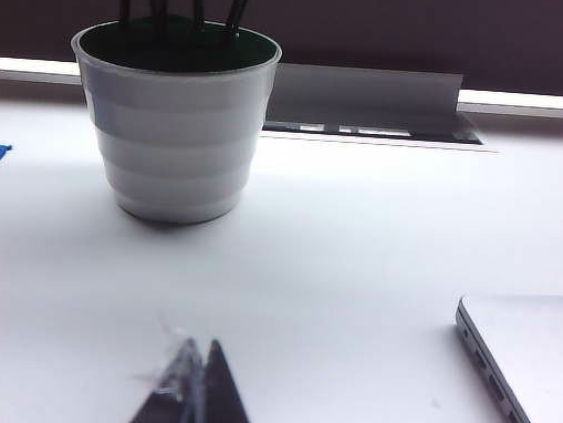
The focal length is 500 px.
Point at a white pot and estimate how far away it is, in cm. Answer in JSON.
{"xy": [177, 134], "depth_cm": 35.0}
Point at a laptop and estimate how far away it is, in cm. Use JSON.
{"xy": [529, 344], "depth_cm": 28.5}
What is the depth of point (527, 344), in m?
0.285
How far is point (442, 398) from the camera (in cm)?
27.2
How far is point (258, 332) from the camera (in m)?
0.304
